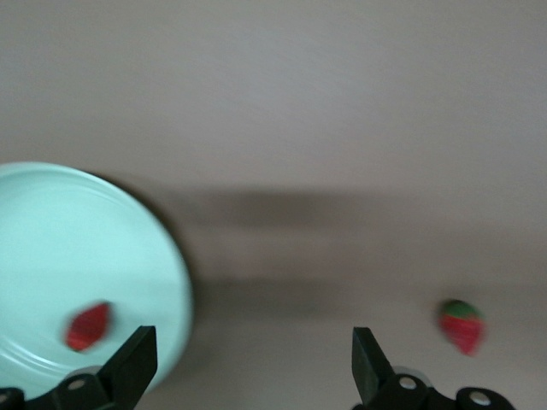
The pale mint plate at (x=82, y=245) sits two hundred sixty-one millimetres from the camera.
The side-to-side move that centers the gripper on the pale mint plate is one hundred forty-four millimetres left.
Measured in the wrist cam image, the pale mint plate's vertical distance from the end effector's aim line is twenty-four millimetres up.
